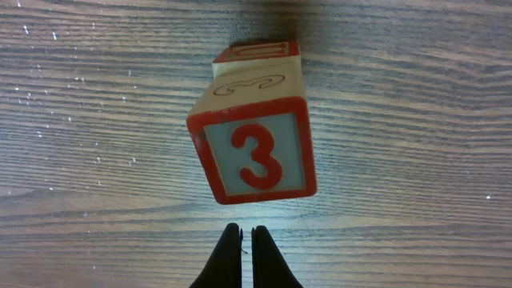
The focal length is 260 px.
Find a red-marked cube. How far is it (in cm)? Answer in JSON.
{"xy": [248, 120], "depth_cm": 5.9}
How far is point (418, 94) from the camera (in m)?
0.12
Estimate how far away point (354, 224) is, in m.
0.16
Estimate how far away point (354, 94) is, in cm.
11.8
